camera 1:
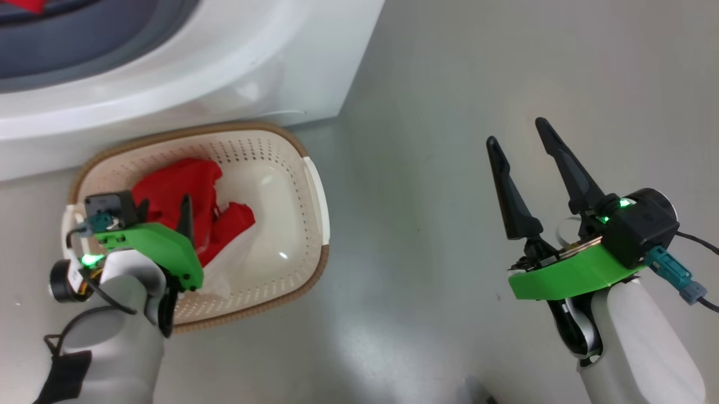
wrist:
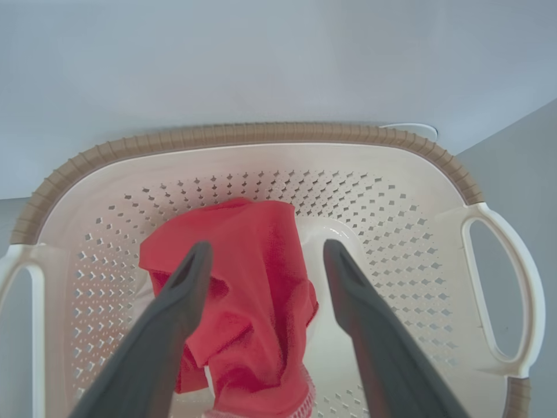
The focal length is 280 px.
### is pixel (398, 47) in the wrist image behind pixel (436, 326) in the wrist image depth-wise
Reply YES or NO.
NO

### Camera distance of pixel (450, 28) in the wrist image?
15 centimetres

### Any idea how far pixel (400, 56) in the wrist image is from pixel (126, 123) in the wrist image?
18 centimetres

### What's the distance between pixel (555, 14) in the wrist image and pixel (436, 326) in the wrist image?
20 centimetres

